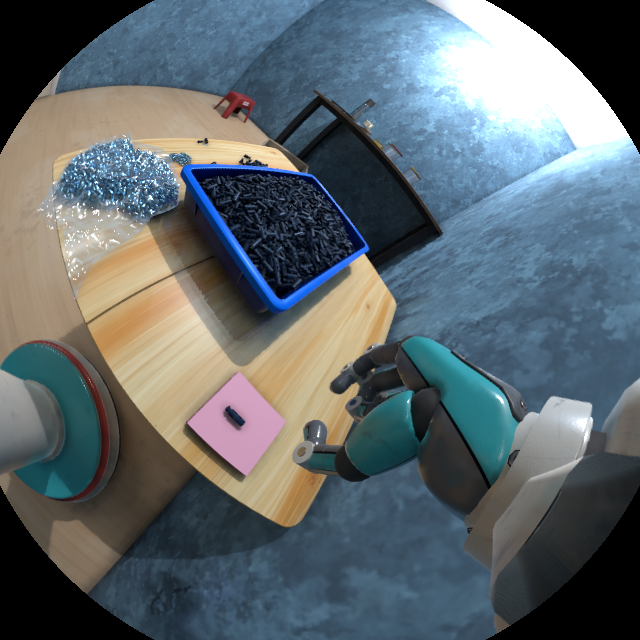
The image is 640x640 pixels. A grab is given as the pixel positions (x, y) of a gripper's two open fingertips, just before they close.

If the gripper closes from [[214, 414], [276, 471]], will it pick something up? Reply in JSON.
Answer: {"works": false, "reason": "finger_hits_object"}

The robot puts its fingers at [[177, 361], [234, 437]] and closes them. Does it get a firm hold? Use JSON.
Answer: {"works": false, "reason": "finger_hits_object"}

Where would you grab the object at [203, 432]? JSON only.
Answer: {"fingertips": [[207, 390], [269, 451]]}

